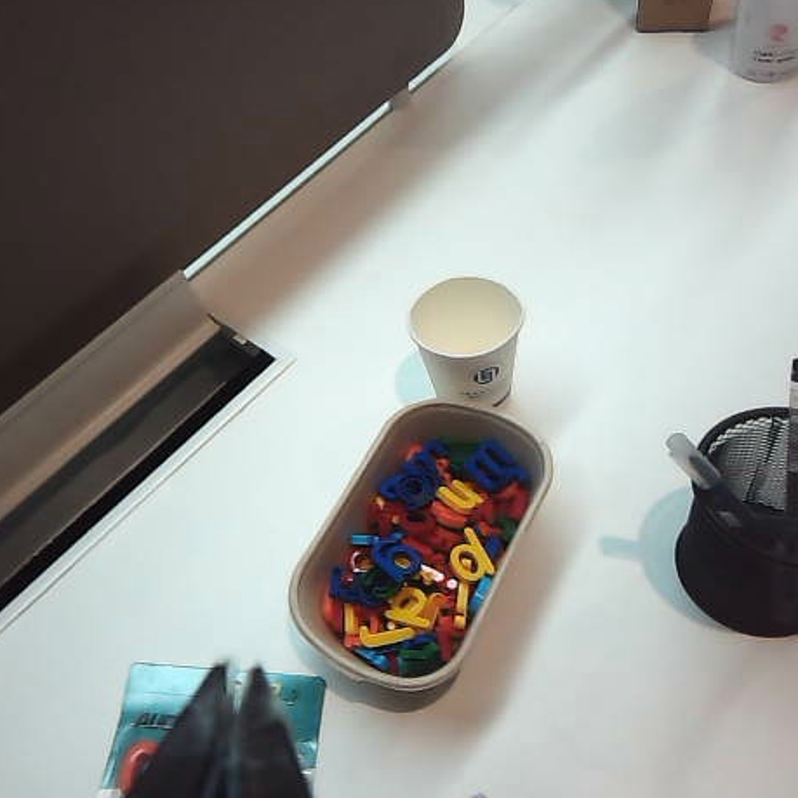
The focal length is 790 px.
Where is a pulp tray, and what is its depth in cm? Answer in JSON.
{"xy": [324, 565], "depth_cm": 48.8}
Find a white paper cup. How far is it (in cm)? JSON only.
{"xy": [466, 338], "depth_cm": 53.4}
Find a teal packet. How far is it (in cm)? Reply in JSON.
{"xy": [148, 731], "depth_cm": 48.6}
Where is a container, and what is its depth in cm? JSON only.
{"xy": [767, 529], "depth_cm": 39.4}
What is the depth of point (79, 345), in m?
0.665
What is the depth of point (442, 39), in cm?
80.7
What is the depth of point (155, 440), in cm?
62.8
